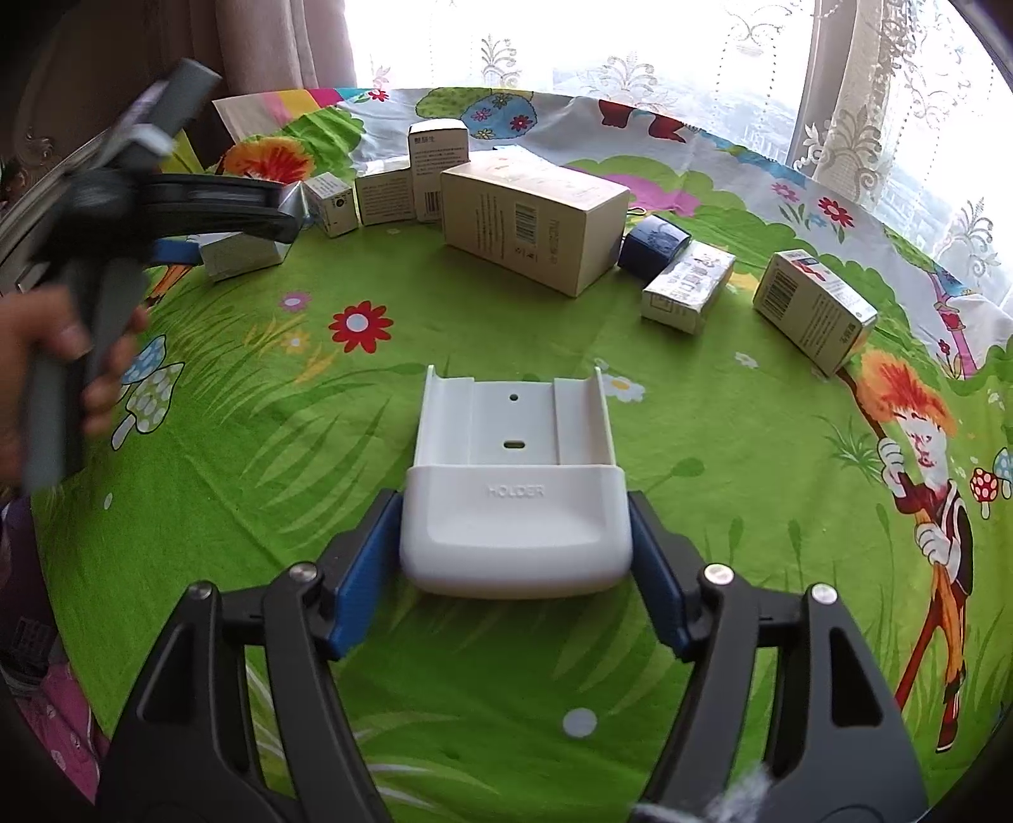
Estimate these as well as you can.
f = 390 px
The camera depth at the small dark-blue box is 20 cm.
To fit around the white holder, the fingers should spread 6 cm.
The 3D distance between the small dark-blue box at x=652, y=243 and the white holder at x=515, y=500 comes to 17 cm.
As far as I can tell, the white holder is 10 cm from the camera.
